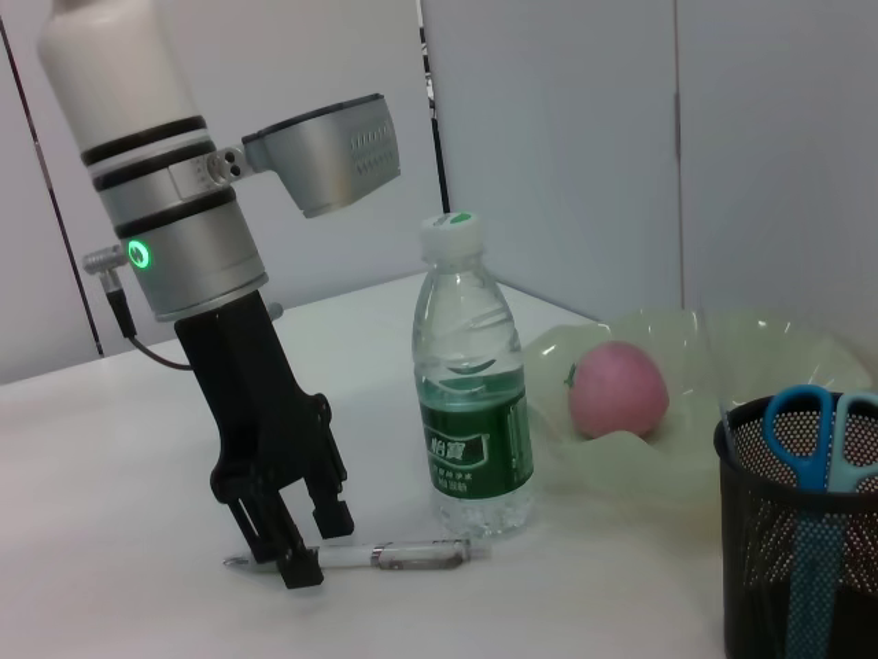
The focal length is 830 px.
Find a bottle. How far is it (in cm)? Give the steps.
Pixel: (464, 337)
Edge pixels: (453, 213), (485, 535)
Span in pixels = sqrt((485 - 453)**2 + (535 - 213)**2) = 324 px
Physical span ~ 18.4 cm
Distance = focal length * physical span / span in pixels = 830 * 18.4 / 324 = 47.1 cm
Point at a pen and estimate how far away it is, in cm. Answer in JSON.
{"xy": [441, 555], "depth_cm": 44.8}
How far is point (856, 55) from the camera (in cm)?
46.2
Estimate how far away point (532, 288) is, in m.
0.867
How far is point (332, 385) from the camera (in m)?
0.710
